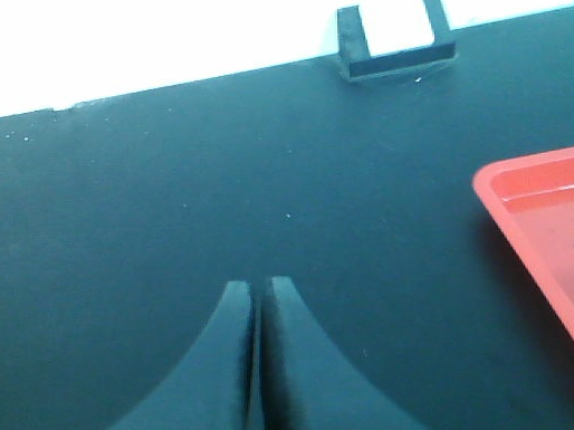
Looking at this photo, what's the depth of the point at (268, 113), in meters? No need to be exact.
0.73
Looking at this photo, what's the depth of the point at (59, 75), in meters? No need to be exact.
0.80
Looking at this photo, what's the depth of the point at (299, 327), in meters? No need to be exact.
0.10
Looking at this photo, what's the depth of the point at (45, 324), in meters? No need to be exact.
0.50
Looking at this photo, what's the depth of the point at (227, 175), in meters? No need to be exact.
0.63
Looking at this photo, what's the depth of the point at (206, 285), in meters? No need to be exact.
0.51
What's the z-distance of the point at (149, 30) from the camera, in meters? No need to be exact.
0.77
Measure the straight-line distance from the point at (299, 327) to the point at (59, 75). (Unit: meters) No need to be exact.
0.81
